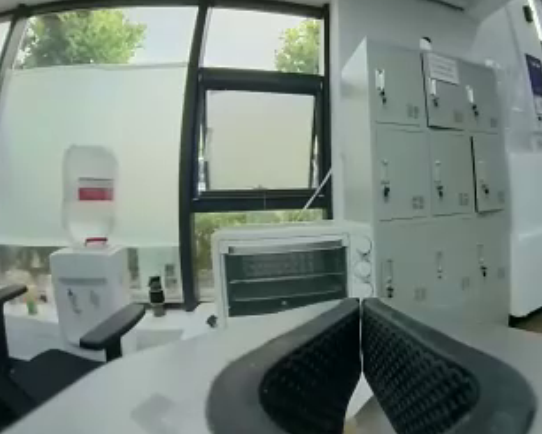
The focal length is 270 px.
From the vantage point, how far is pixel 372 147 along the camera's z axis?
1.076 m

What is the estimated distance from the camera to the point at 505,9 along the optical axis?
4.853 feet

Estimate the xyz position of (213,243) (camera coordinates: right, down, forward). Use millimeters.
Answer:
(-141, 66, 688)

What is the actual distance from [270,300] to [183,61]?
171.7cm

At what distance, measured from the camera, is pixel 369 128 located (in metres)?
1.076

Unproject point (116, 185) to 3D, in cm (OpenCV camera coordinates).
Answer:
(-78.2, -13.5, 134.0)

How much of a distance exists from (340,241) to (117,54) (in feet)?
6.654

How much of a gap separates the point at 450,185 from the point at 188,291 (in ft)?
5.439

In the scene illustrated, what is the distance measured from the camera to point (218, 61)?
68.34 inches

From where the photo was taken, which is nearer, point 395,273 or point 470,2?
point 395,273

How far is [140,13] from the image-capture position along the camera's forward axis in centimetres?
166.7

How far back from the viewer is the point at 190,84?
5.416 ft

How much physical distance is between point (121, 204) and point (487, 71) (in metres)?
2.456

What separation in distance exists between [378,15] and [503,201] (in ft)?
5.015

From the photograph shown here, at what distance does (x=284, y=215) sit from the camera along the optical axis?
182.8cm

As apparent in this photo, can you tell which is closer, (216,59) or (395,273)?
(395,273)

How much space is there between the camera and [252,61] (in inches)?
68.75

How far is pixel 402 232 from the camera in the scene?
1.105m

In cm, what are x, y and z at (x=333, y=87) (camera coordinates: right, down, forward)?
(38.7, -86.0, 161.5)

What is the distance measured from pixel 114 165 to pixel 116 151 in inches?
19.83

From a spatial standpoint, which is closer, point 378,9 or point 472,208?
point 472,208
